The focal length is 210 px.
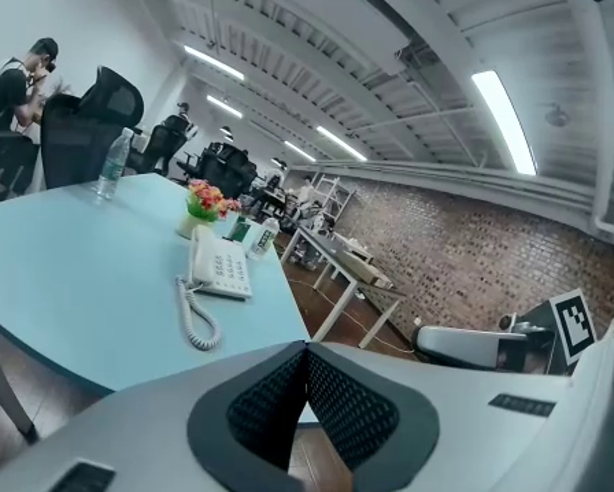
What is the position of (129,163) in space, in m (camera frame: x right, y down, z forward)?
(-1.961, -0.887, 1.773)

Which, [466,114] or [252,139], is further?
[252,139]

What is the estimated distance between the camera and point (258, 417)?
0.218 ft

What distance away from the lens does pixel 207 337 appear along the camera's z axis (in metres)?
0.34

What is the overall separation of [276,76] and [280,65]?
0.46 metres

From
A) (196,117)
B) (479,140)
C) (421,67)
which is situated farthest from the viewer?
(196,117)

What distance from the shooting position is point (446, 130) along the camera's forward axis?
2429 millimetres

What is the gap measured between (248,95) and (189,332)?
5357 mm

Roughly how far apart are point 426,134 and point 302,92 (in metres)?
2.54

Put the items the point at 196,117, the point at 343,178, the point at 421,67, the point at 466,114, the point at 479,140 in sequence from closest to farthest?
the point at 421,67
the point at 466,114
the point at 479,140
the point at 196,117
the point at 343,178

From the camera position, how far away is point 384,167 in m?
3.93

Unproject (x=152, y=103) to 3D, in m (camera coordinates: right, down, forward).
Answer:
(-3.175, -2.887, 3.118)

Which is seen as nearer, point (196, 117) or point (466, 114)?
point (466, 114)

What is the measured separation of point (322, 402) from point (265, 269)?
0.68 meters

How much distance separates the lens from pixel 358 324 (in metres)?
2.63

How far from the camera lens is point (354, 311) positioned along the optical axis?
9.631 ft

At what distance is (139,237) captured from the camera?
18.12 inches

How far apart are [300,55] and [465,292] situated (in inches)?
150.37

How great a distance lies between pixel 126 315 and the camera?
27.0cm

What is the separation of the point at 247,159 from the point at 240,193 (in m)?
0.29

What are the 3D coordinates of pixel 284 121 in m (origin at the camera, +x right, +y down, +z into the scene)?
(-0.552, -3.011, 4.499)

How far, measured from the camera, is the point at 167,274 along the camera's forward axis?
1.383ft

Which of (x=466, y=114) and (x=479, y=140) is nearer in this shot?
(x=466, y=114)
